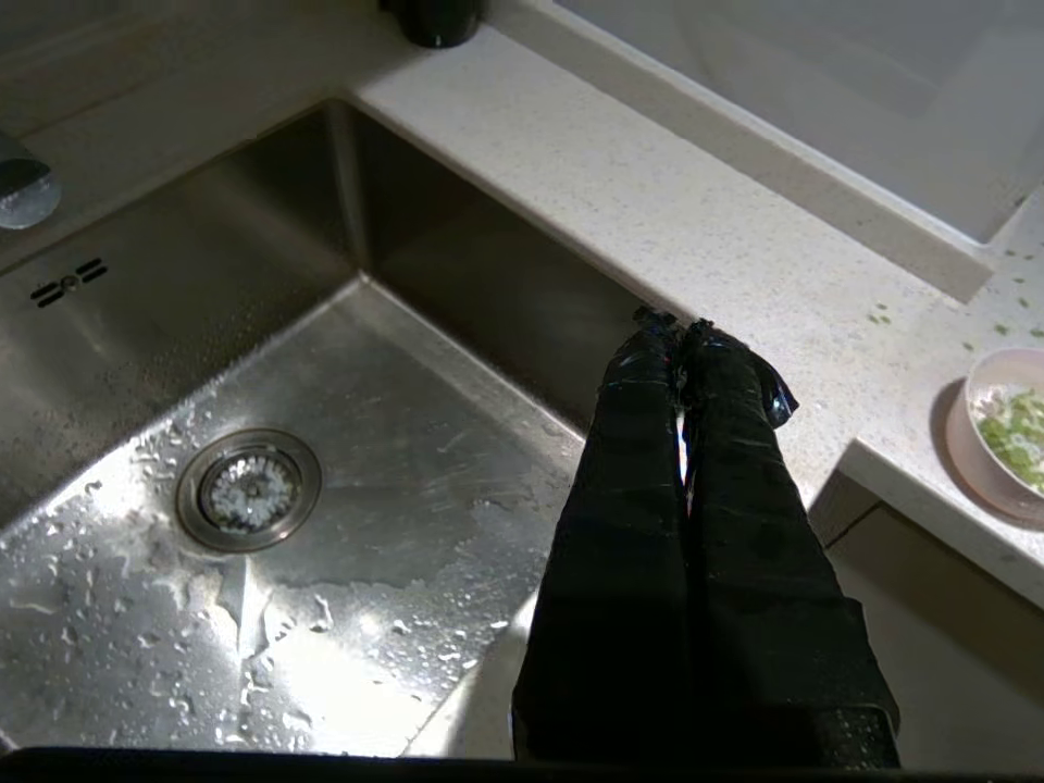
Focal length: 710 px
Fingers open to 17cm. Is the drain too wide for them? no
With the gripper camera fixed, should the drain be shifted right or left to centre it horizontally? right
